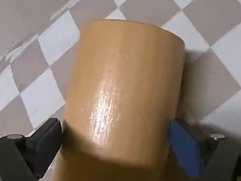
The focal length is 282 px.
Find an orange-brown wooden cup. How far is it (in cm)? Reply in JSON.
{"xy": [124, 89], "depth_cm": 14.7}
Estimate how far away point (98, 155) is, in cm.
13.6
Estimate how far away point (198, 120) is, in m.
0.189
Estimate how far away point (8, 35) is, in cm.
38.6
